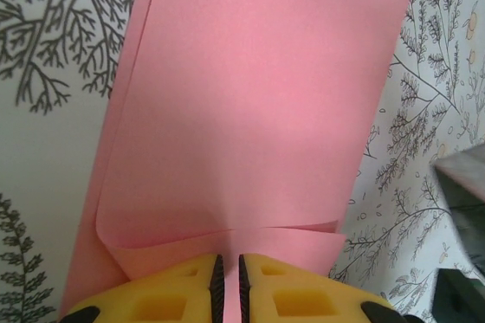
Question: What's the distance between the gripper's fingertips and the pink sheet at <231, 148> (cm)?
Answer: 3.3 cm

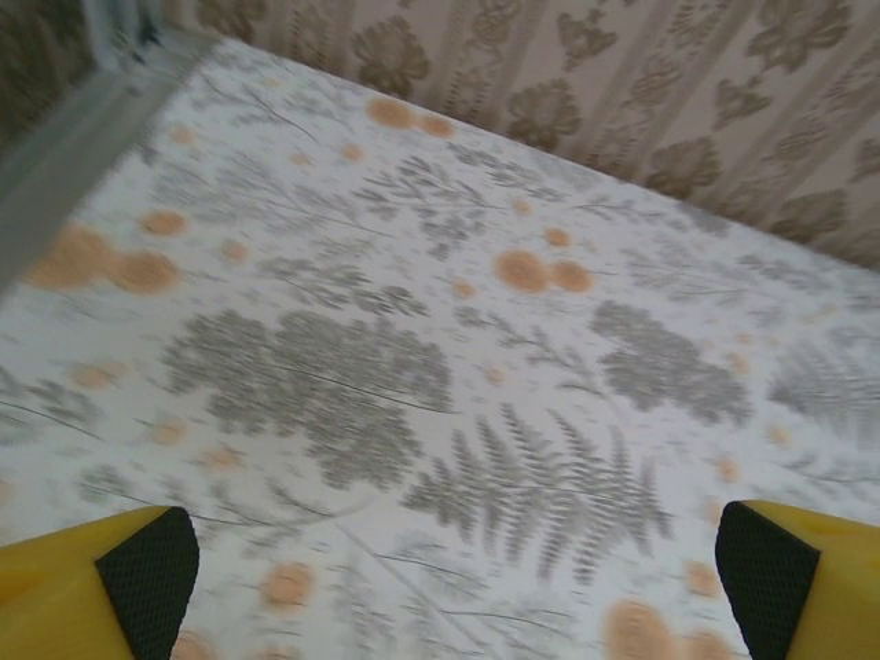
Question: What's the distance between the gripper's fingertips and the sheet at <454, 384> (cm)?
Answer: 22.6 cm

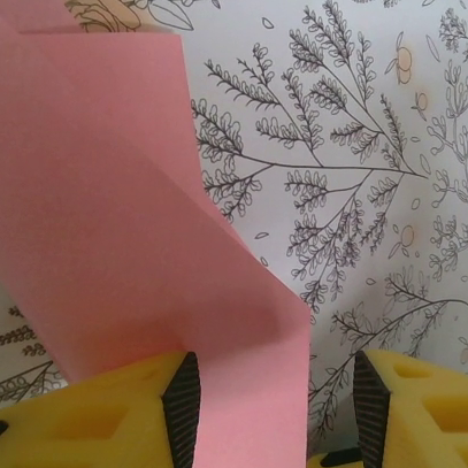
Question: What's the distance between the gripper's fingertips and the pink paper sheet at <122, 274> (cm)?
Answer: 3.8 cm

